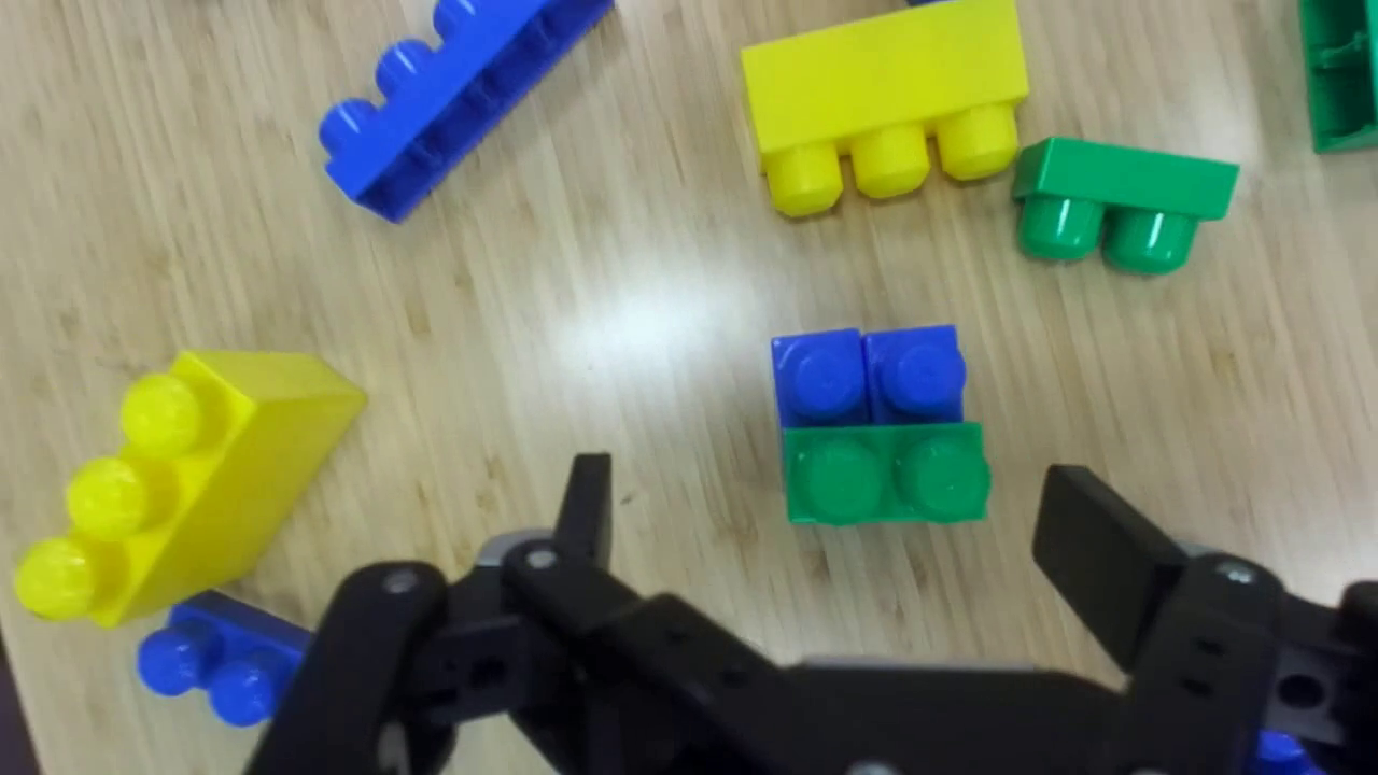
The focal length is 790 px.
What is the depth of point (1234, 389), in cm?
30.1
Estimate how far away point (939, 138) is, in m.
0.291
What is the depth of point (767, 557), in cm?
32.4
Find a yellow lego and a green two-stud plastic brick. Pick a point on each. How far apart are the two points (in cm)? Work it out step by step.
Yellow lego: at (883, 82), depth ≈ 27.8 cm
Green two-stud plastic brick: at (1136, 195), depth ≈ 27.2 cm
Difference across the image ≈ 9.5 cm
Depth difference = 27.8 - 27.2 = 0.6 cm
Distance = sqrt(difference across the image^2 + depth difference^2) = sqrt(9.5^2 + 0.6^2) = 9.5 cm
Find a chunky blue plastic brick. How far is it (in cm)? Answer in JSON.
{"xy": [227, 649], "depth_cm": 32.8}
